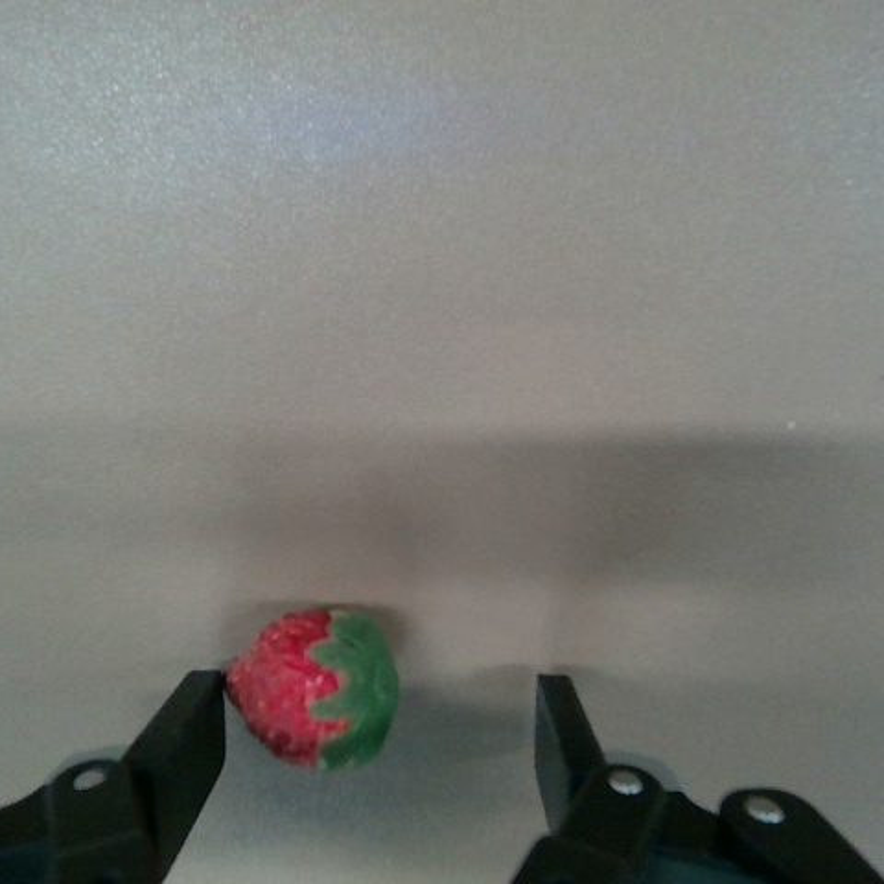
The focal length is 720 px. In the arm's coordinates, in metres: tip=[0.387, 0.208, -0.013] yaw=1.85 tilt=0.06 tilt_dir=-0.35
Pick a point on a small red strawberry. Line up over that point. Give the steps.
Small red strawberry: pixel (314, 682)
Spot straight below the gripper: (385, 704)
Gap right in the picture ≈ -0.010 m
Gap up in the picture ≈ 0.020 m
Picture right, in the arm's axes = (cos(yaw), sin(yaw)) = (cos(1.85), sin(1.85)) = (-0.276, 0.961)
Picture up, in the arm's axes = (-sin(yaw), cos(yaw)) = (-0.961, -0.276)
Move = gap right × picture right + gap up × picture up = -0.010 × (-0.276, 0.961) + 0.020 × (-0.961, -0.276) = (-0.016, -0.015) m
Target = tip + move = (0.387, 0.208) + (-0.016, -0.015) = (0.371, 0.193) m
Distance to move = √((-0.016)² + (-0.015)²) = 0.022 m
Lined up to begin with (within 0.02 m)? 0.022 ≥ 0.02, so no
